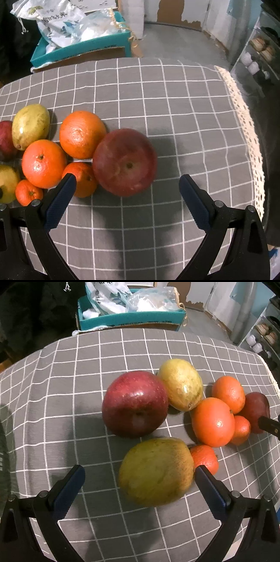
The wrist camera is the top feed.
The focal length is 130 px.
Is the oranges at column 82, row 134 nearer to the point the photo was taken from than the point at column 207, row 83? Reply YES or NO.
YES

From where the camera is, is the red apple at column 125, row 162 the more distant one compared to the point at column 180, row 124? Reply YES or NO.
NO

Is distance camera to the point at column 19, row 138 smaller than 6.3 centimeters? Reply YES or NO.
NO

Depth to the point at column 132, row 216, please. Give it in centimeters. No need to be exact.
15 centimeters

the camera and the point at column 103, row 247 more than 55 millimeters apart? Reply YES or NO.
YES

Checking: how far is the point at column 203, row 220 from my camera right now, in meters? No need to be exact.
0.06 meters

